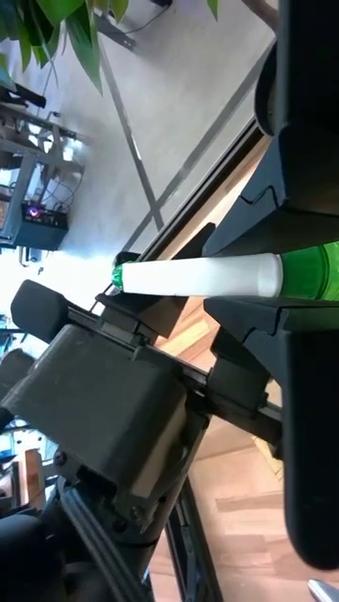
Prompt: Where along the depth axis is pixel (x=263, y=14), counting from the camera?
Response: about 203 mm

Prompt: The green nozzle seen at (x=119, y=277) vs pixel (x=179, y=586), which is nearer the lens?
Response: the green nozzle seen at (x=119, y=277)

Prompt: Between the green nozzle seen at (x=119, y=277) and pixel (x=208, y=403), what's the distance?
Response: about 73 mm

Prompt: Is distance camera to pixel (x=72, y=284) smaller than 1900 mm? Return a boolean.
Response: false

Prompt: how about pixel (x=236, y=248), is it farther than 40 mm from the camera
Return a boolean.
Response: true

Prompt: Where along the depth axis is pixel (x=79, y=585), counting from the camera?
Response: about 119 mm

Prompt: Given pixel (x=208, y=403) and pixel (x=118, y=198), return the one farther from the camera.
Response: pixel (x=118, y=198)

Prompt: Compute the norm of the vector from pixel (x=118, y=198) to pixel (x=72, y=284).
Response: about 1166 mm

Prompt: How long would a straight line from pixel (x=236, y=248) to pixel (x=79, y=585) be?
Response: about 141 mm

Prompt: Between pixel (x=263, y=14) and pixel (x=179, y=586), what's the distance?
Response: about 673 mm

